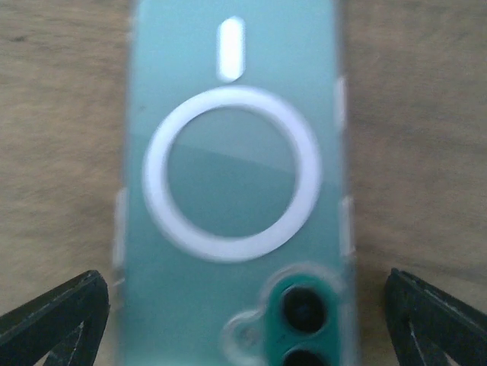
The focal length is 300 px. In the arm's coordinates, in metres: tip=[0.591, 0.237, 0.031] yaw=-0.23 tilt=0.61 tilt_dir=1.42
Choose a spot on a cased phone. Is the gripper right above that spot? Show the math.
Cased phone: at (236, 258)
Spot straight below the gripper: (246, 290)
Gap right in the picture ~ -0.003 m
Gap up in the picture ~ 0.010 m
Picture right, in the arm's axes = (cos(yaw), sin(yaw)) = (cos(-0.23), sin(-0.23)) = (0.974, -0.228)
Picture up, in the arm's axes = (-sin(yaw), cos(yaw)) = (0.228, 0.974)
Move = gap right * picture right + gap up * picture up = -0.003 * (0.974, -0.228) + 0.010 * (0.228, 0.974) = (-0.001, 0.010) m
Goal = tip + move = (0.591, 0.237) + (-0.001, 0.010) = (0.590, 0.247) m
Distance to move = sqrt((-0.001)**2 + 0.010**2) = 0.010 m
Lined up (within 0.02 m)? 0.010 < 0.02, so yes
